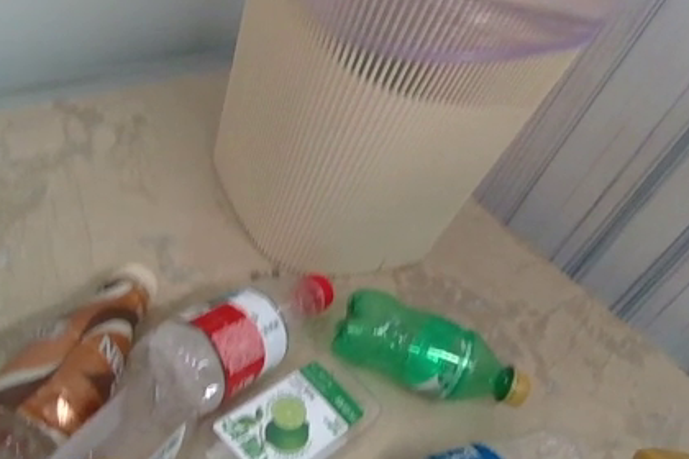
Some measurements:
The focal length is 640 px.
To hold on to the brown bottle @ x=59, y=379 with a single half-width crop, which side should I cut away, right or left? right
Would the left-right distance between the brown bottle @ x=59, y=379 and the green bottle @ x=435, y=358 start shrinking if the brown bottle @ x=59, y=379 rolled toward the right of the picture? yes
